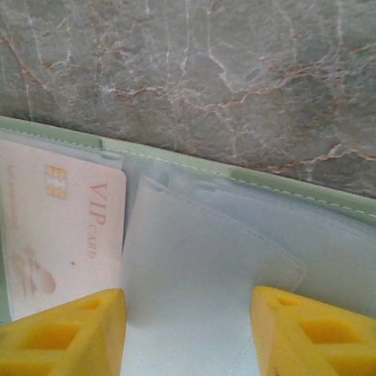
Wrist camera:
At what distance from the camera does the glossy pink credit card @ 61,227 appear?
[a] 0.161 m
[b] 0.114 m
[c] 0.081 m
b

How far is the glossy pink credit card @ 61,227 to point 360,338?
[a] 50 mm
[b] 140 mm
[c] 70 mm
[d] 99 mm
d

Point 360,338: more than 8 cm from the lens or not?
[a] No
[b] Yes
a

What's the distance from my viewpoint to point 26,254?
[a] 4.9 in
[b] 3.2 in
a

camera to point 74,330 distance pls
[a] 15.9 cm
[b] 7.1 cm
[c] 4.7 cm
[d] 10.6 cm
b

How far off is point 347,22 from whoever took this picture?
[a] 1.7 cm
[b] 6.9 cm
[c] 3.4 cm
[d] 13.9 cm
b

